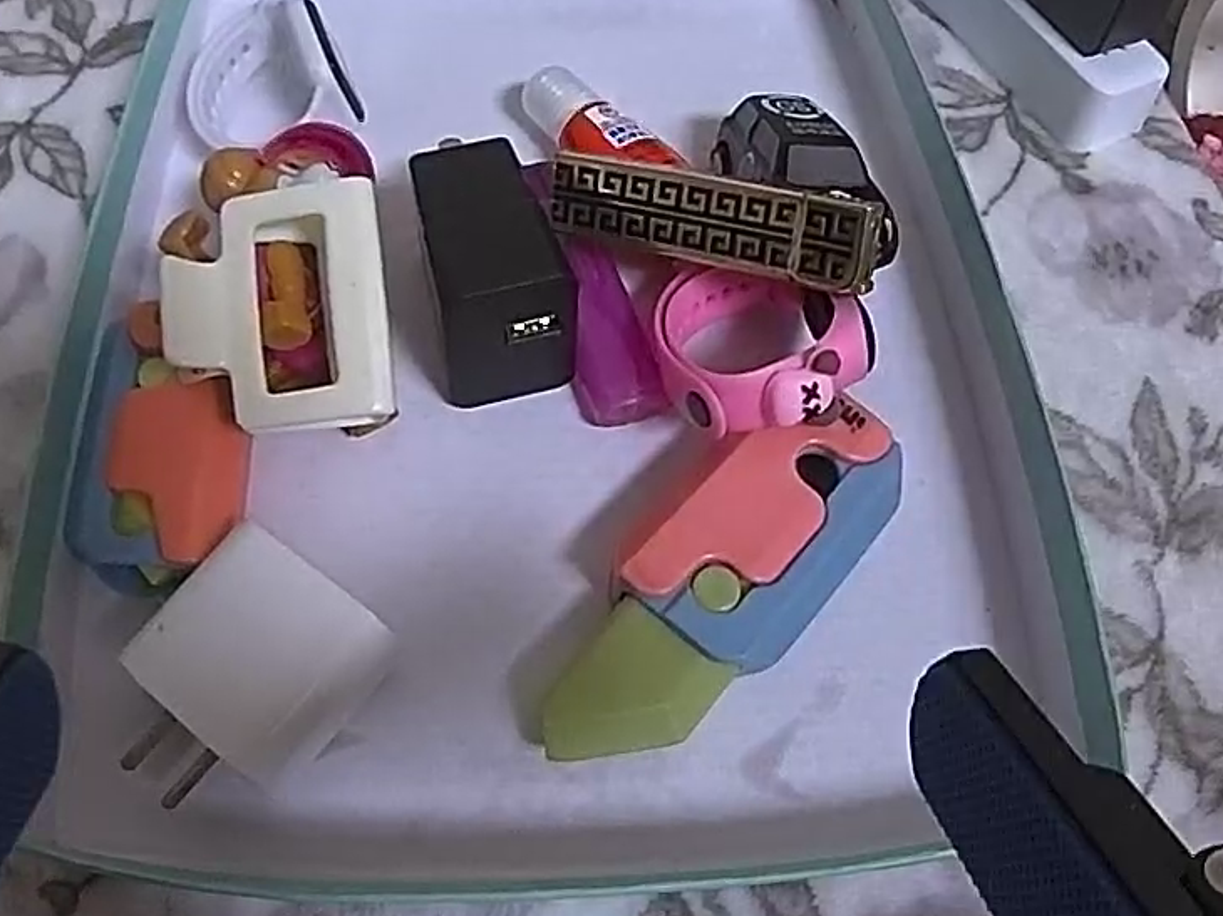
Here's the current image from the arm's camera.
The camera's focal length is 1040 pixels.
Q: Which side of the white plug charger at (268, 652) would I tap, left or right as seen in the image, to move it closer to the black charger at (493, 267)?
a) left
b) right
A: a)
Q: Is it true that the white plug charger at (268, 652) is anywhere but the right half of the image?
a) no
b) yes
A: b)
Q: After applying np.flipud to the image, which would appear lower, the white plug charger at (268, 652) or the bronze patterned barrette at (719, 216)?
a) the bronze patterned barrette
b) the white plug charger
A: a)
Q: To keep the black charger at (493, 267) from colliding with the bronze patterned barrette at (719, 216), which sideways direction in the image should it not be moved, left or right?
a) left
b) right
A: b)
